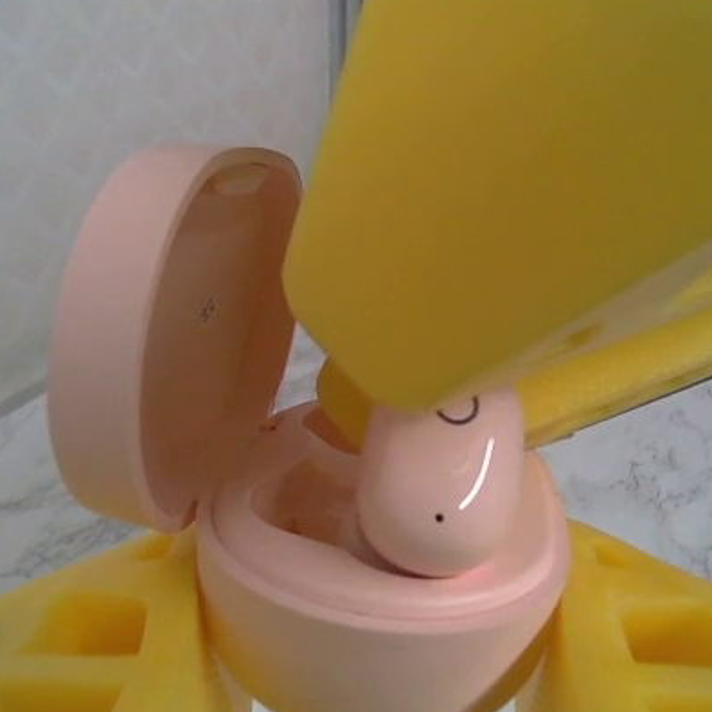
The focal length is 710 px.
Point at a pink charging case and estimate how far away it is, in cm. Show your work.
Location: (304, 610)
Endpoints: (88, 216), (500, 706)
Size in the image = sqrt((500 - 88)^2 + (706 - 216)^2) = 640 px
Real size: about 5.8 cm
Depth = focal length * real size / size in the image = 710 * 5.8 / 640 = 6.4 cm
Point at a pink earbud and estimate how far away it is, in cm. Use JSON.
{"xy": [421, 518], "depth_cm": 5.9}
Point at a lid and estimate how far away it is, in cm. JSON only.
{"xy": [117, 394], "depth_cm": 5.7}
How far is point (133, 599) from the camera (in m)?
0.066
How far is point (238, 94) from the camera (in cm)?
67.7
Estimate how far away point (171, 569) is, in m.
0.071
